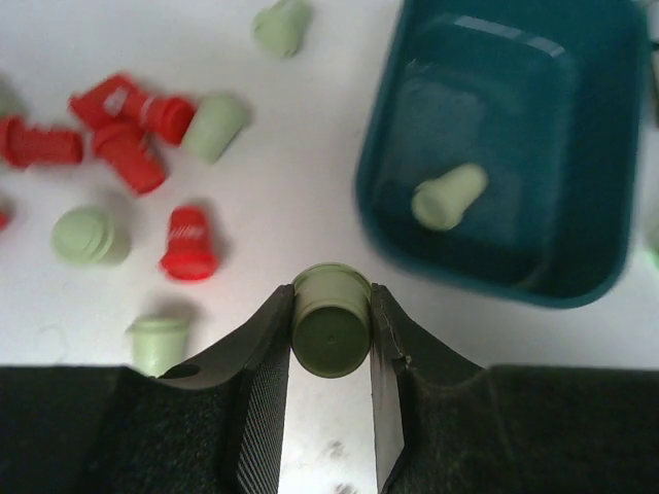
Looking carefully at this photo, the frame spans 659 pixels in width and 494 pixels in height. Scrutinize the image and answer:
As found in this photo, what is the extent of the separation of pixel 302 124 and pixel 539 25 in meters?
0.203

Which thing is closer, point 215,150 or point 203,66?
point 215,150

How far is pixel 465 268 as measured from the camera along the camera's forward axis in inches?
11.18

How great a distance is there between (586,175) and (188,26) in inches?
12.62

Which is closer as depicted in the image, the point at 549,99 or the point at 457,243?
the point at 457,243

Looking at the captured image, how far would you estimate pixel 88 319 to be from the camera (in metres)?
0.264

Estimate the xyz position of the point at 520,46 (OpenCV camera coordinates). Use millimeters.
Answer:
(153, -165, 326)

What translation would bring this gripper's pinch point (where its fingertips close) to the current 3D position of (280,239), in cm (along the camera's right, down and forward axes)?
(-3.1, -2.5, 13.4)

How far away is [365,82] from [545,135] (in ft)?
0.478

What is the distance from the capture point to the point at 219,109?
10.68 inches

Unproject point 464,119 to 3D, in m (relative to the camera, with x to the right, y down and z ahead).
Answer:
(0.102, -0.100, 0.311)

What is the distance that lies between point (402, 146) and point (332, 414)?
0.638 ft

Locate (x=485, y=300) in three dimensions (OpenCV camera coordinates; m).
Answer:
(0.107, 0.035, 0.282)

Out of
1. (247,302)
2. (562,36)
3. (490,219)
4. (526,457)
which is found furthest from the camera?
(562,36)

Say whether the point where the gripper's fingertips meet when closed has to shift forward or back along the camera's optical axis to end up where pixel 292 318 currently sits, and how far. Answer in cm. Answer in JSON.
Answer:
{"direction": "back", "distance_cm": 3.0}

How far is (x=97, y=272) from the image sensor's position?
271 millimetres

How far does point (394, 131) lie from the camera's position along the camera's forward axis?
0.998ft

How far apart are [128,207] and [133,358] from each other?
0.353 feet

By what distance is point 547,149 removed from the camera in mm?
309

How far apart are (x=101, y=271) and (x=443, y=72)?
0.961 feet

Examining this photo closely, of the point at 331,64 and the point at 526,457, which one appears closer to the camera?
the point at 526,457

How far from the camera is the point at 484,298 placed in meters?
0.283

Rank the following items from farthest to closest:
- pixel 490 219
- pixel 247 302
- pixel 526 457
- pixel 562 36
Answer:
1. pixel 562 36
2. pixel 490 219
3. pixel 247 302
4. pixel 526 457

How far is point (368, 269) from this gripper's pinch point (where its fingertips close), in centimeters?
13.6

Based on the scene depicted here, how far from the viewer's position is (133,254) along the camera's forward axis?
0.275 metres

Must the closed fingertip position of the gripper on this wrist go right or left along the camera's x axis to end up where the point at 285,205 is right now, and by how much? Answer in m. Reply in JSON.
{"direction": "left", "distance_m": 0.028}

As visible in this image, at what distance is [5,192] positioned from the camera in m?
0.281
